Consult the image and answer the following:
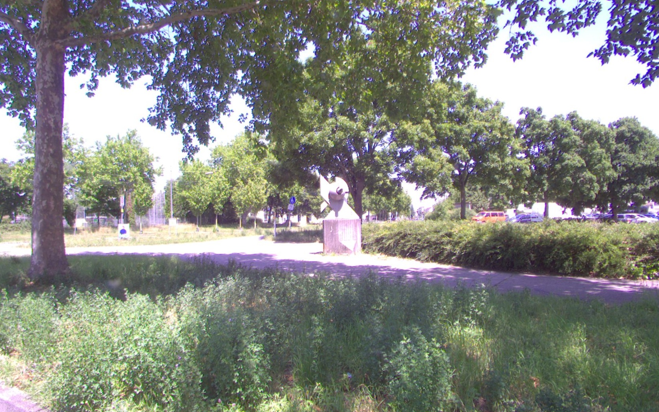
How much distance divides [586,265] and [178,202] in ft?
230

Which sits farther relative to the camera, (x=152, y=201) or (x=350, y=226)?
(x=152, y=201)

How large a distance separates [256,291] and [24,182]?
52.0m

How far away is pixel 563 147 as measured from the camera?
102 ft

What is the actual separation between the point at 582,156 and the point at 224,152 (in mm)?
50887

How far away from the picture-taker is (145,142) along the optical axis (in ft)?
183

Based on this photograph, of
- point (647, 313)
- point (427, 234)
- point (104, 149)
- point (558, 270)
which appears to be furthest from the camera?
point (104, 149)

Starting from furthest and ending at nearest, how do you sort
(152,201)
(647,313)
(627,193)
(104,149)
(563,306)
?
(104,149)
(152,201)
(627,193)
(563,306)
(647,313)

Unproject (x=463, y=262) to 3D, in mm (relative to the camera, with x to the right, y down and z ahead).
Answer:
(4012, 1624, 11826)

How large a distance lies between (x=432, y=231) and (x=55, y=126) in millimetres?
10932

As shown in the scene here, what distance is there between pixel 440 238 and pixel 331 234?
4.73 m

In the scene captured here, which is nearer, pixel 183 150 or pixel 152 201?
pixel 183 150

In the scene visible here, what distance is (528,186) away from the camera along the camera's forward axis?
32.8 meters

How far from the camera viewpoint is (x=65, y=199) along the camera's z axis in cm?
840

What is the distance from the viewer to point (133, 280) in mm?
8036

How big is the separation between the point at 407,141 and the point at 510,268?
11891 millimetres

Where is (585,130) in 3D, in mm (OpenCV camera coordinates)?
(19322, -5473, 30820)

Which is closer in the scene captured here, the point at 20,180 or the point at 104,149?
the point at 20,180

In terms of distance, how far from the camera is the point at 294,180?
29.9m

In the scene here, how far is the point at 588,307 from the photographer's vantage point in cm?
573

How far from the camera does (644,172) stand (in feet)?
110

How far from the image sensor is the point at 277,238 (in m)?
25.8

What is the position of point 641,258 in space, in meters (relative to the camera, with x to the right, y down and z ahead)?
(7.16, 1.17, 9.29)
